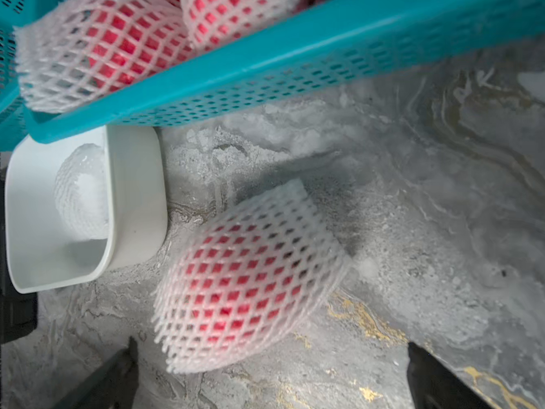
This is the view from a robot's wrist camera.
Question: In the image from the wrist camera, what shift lines the gripper up on the teal plastic basket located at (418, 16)? I need it in cm.
Answer: 3.5 right / 9.7 up

Question: How far ahead of the fingertips is the teal plastic basket, measured along the gripper's pointing direction? I need it in cm.
Answer: 1.9

